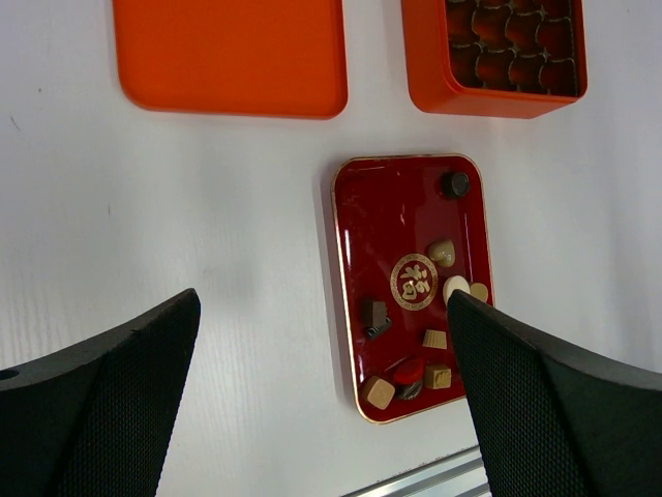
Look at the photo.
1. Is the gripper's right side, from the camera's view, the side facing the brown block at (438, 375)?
yes
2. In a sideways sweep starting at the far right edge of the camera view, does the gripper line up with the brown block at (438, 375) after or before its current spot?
before
